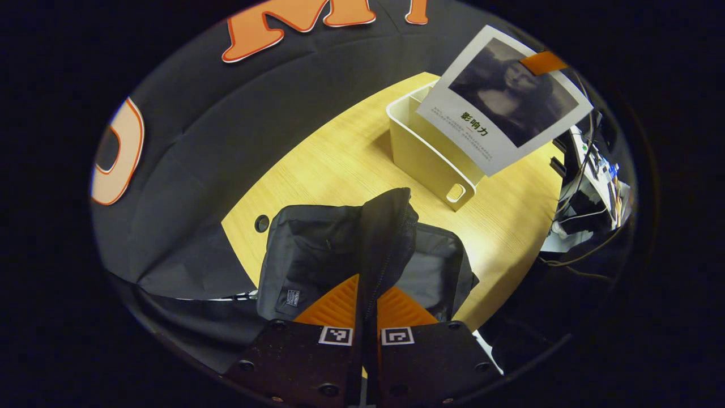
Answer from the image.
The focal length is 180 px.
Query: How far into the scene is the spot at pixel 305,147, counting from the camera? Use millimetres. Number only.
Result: 517
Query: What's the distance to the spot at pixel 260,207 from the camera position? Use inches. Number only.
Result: 18.8
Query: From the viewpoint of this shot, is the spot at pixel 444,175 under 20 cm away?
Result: no
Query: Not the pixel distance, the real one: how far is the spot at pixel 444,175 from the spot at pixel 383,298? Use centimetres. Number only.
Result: 28.2
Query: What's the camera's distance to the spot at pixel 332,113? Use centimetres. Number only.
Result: 49.8
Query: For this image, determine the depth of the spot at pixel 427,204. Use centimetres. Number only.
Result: 40.7
